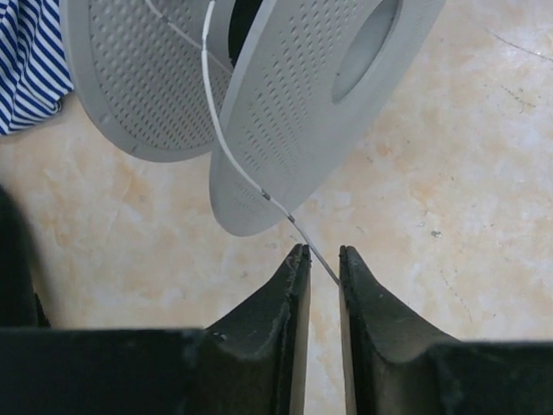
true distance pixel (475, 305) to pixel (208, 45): 296 mm
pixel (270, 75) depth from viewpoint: 120 mm
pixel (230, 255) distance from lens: 408 mm
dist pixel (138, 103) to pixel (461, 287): 294 mm
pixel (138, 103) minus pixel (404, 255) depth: -182 mm
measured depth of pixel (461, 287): 353 mm
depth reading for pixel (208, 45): 192 mm
